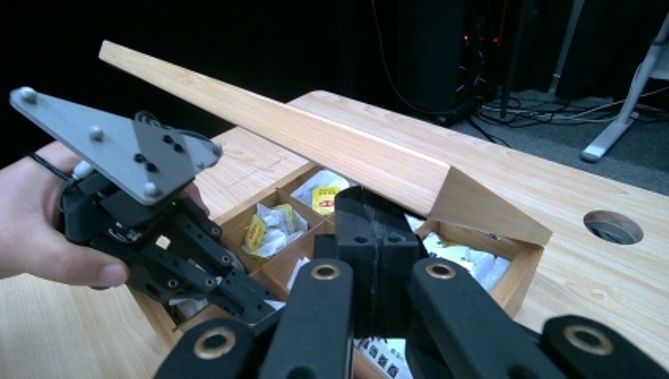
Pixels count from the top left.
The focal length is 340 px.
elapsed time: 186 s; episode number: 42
(1) What's the spatial distance between the lid seen at (316, 142) and the spot at pixel (313, 98), in cm? Number only.
Solution: 62.6
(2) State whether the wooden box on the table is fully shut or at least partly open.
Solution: The wooden box is partly open, with its lid tilted up and the compartments inside visible.
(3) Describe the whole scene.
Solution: A divided wooden box holding small wrapped packets sits on a light wooden table, with its lid raised at an angle. A black gripper reaches in from the bottom of the view, and a hand on the left holds another black device with a grey plate on top. Behind the table are a dark backdrop, some cables and a white table or stand leg on the floor.
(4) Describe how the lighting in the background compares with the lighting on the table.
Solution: The background is very dark, while the table is well lit.
(5) Find the distance between the spot at pixel (657, 150) and the camera. I need it in cm. Number only.
Solution: 154.6
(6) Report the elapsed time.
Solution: 186 s
